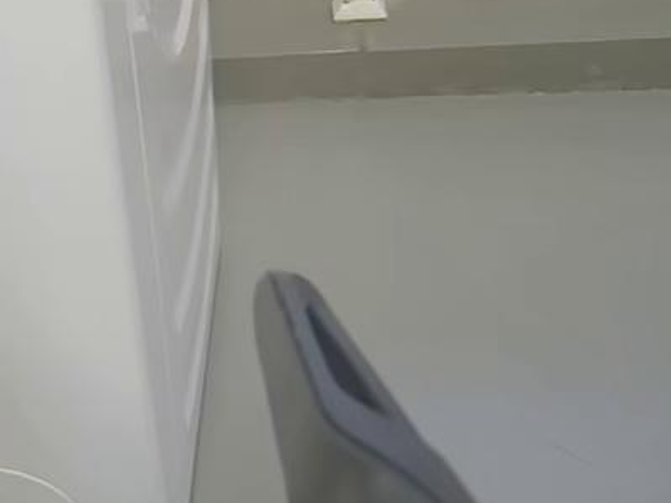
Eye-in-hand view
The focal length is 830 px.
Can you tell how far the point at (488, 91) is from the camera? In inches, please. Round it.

Roughly 44 inches from the viewpoint.

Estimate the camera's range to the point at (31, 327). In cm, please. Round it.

About 41 centimetres from the camera.

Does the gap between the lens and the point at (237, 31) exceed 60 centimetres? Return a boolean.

true

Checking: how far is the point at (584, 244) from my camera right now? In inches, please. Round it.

Somewhere near 34 inches.

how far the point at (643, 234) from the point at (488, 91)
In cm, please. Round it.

I get 30 centimetres.

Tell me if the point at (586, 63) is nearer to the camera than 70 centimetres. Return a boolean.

false

